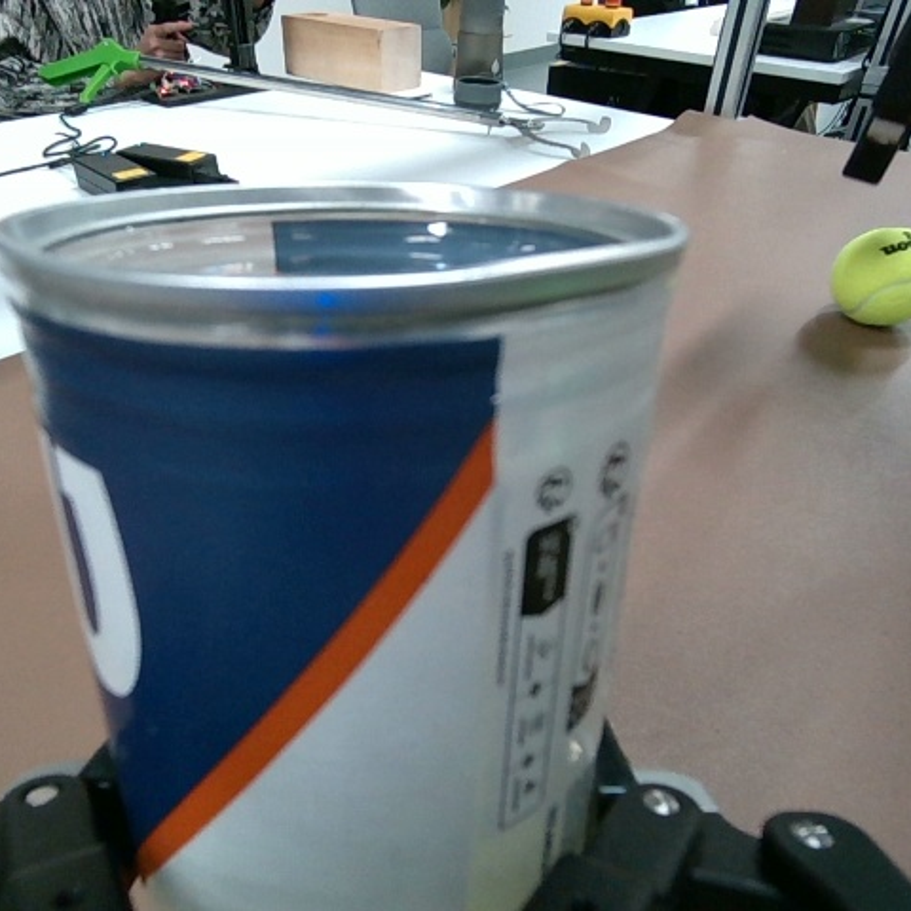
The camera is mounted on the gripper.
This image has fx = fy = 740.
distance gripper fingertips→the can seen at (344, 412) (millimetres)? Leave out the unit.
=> 118
